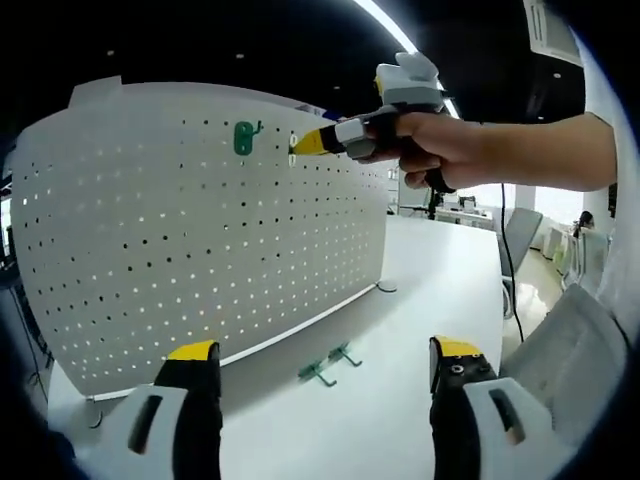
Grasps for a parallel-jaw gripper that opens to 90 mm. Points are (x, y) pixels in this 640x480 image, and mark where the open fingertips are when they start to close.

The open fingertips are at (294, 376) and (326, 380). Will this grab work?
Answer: No

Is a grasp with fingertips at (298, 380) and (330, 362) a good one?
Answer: No

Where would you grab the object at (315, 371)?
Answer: [[310, 358], [319, 386]]

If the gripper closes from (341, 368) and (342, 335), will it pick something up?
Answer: Yes

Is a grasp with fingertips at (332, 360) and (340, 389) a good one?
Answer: No

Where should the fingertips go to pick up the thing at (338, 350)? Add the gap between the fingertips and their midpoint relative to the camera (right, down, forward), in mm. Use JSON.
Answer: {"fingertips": [[334, 341], [342, 365]], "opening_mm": 57, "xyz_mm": [26, 173, 305]}

